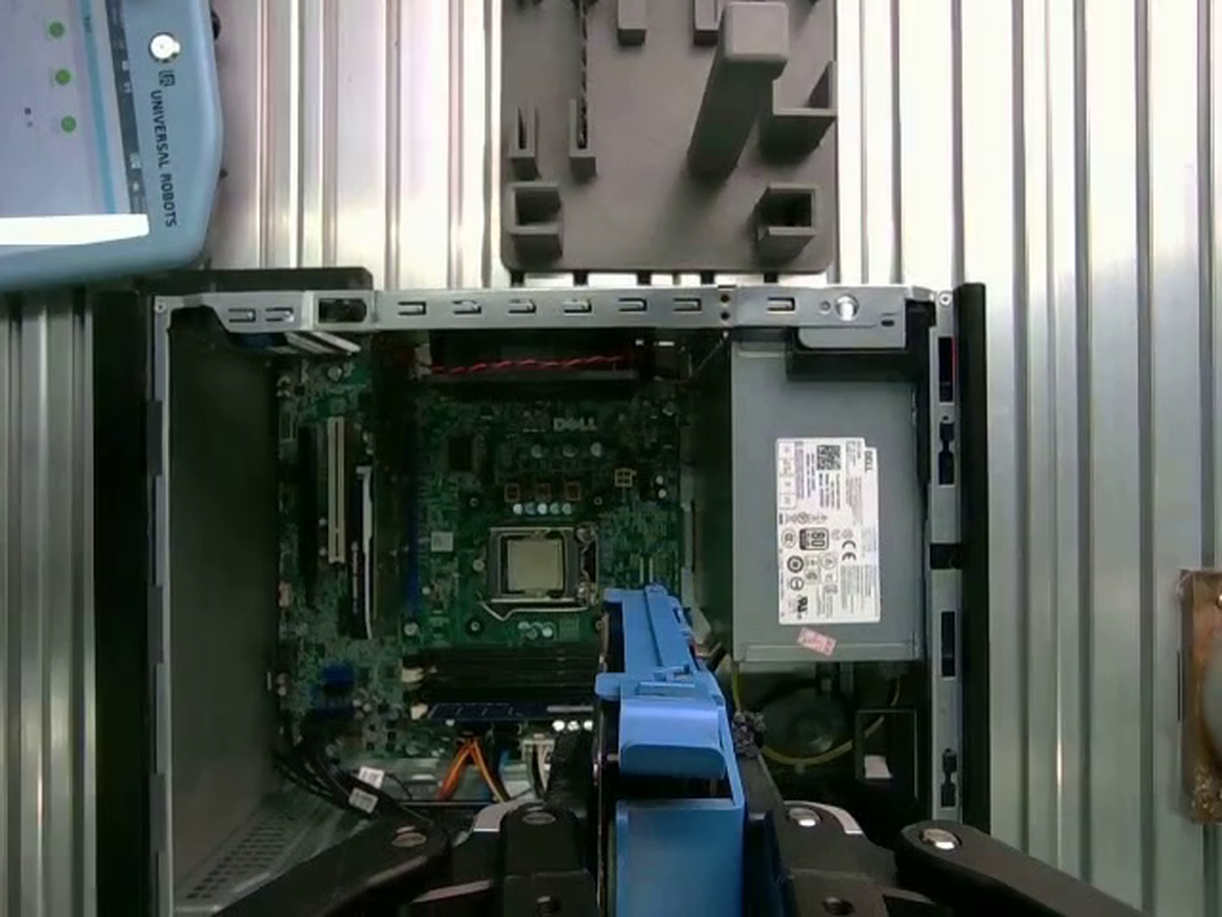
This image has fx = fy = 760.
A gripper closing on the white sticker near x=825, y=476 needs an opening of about 42 mm.
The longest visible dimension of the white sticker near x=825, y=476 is 77 mm.
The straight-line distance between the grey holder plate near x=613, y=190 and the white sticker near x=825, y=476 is 247 mm.
